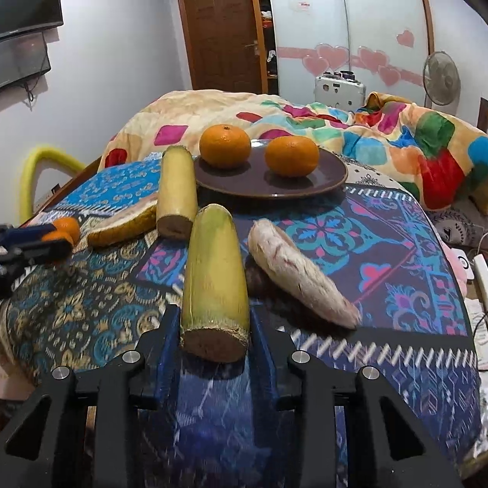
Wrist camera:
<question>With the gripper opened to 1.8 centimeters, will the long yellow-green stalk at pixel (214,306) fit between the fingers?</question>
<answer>no</answer>
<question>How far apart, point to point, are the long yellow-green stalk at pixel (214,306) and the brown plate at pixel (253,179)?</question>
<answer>20.4 centimeters</answer>
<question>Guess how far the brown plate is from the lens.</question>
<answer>26.9 centimeters</answer>
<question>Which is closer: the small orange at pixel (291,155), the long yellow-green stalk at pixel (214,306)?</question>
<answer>the long yellow-green stalk</answer>
